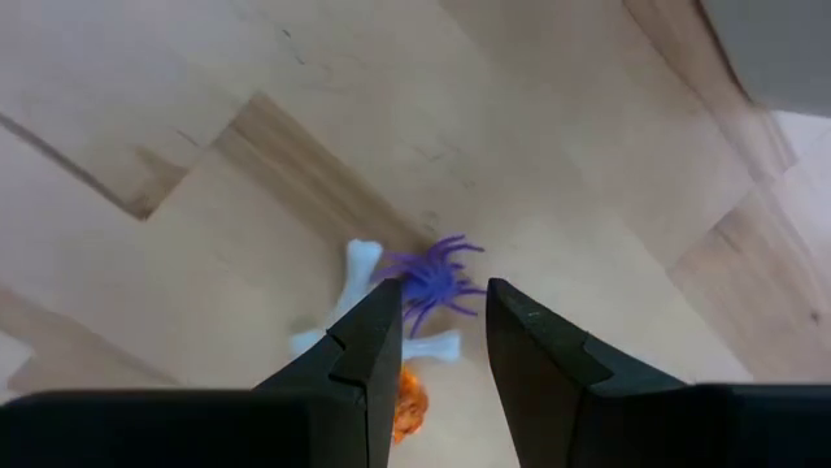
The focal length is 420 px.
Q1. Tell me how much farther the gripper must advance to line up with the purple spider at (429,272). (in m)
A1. Roughly 0.013 metres ahead of the tips.

